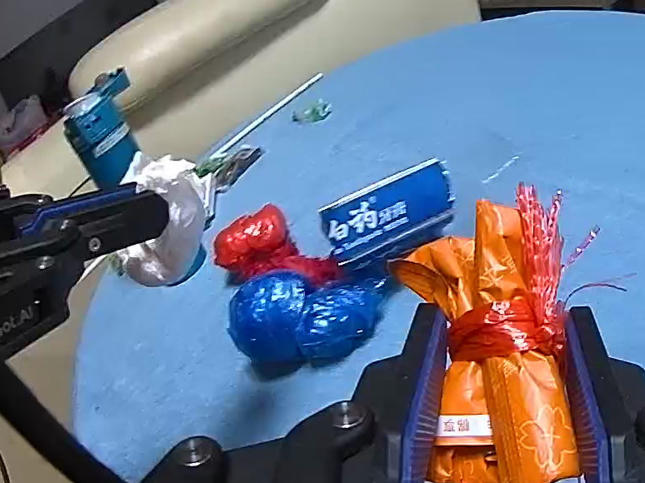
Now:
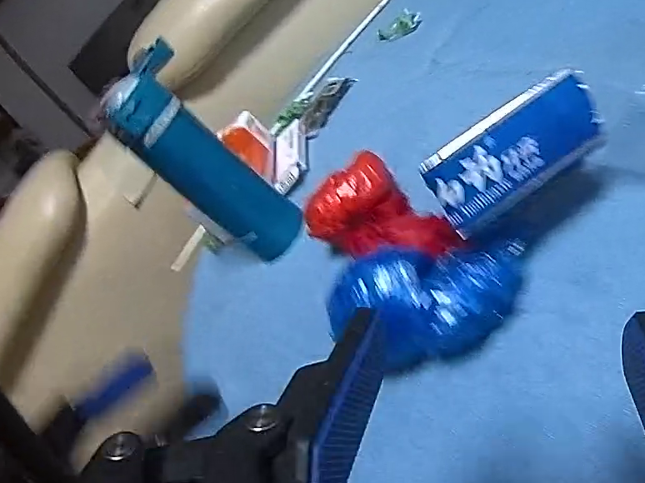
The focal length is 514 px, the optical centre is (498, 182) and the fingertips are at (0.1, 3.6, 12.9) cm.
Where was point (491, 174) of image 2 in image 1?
[369, 223]
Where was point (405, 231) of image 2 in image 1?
[296, 266]
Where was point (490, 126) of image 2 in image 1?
[375, 189]
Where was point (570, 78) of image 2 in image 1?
[436, 165]
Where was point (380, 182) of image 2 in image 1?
[279, 231]
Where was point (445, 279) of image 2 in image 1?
[325, 297]
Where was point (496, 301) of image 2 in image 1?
[361, 319]
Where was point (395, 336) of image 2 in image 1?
[280, 340]
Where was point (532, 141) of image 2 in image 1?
[403, 206]
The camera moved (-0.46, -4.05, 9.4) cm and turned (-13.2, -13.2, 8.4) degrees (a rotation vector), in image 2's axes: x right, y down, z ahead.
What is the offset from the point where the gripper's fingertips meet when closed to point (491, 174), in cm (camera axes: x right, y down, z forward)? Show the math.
Same point in image 1: (369, 223)
Lens distortion: small
Without the rotation = (369, 223) rotated by (13.2, 13.2, -8.4) degrees = (488, 114)
Shift in y = 114 − 174 = -60 px
Pixels from centre = 114 − 182 = -68 px
Depth = (focal length × move down − pixels from centre × move ahead) ÷ shift = (514 × (-4.05) − (-68) × 9.4) ÷ (-60) = (-2081.7 − (-639.2)) ÷ (-60) = -1442.5 ÷ (-60) = 24.0 cm
Right of the camera = (x − centre x) × depth ÷ focal length = (491 − 498) × 24.0 ÷ 514 = -0.3 cm
Down from the camera = (y − centre y) × depth ÷ focal length = (174 − 182) × 24.0 ÷ 514 = -0.4 cm
From the fingertips = (right, down, depth) − fingertips = (-0.3, -0.4, 24.0) − (0.1, 3.6, 12.9) = (-0.4, -4.0, 11.1) cm
Between the fingers? no
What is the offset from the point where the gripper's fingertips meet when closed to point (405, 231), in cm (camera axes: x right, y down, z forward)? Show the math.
Same point in image 1: (296, 266)
Lens distortion: too large to triangulate
Estimated depth ≈ 31.1 cm
Right of the camera = (x − centre x) × depth ÷ focal length = (405 − 498) × 31.1 ÷ 514 = -5.6 cm
Down from the camera = (y − centre y) × depth ÷ focal length = (231 − 182) × 31.1 ÷ 514 = 3.0 cm
From the fingertips = (right, down, depth) − fingertips = (-5.6, 3.0, 31.1) − (0.1, 3.6, 12.9) = (-5.7, -0.6, 18.2) cm
Between the fingers? no
